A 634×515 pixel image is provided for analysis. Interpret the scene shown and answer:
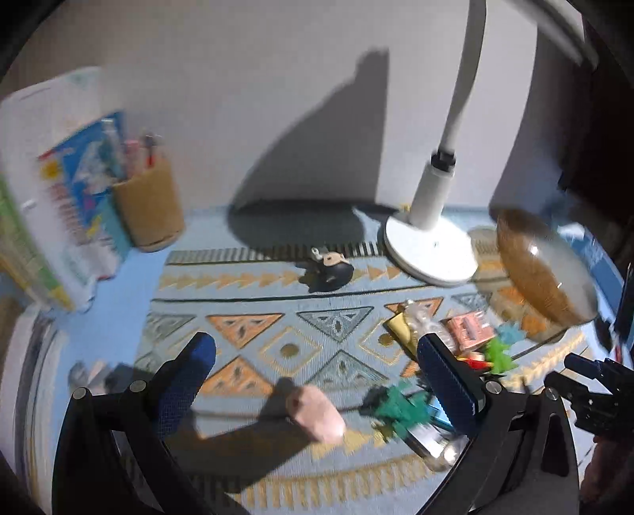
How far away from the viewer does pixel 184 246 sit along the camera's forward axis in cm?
31.4

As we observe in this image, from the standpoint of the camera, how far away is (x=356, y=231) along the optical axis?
35.7 centimetres

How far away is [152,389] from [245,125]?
1.052ft

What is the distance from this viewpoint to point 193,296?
258 millimetres

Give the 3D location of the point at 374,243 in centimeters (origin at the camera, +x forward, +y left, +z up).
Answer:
(34.1, -8.7, 3.1)

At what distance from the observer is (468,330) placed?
224 mm

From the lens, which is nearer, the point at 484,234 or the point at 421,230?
the point at 421,230

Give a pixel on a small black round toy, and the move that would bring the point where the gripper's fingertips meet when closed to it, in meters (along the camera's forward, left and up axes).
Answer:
(333, 271), offset (0.127, -0.021, 0.027)

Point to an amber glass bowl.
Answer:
(543,273)

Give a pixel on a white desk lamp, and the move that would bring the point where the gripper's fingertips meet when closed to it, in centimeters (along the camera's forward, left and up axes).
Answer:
[430,246], offset (19.0, -16.7, 6.1)

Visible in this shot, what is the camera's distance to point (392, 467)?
0.480 feet

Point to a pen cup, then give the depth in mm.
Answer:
(149, 210), 266 mm

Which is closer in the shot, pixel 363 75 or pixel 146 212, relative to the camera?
pixel 363 75

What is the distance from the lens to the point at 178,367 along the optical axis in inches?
2.97

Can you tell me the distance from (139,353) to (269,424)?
0.158 m

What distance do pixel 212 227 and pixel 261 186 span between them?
97 millimetres

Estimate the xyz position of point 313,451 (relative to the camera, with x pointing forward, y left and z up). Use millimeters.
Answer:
(158, 1, -155)

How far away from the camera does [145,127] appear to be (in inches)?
9.69

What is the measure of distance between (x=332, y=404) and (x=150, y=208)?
0.315 m

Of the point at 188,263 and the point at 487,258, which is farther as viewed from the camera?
the point at 487,258

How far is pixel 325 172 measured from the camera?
34.9 cm
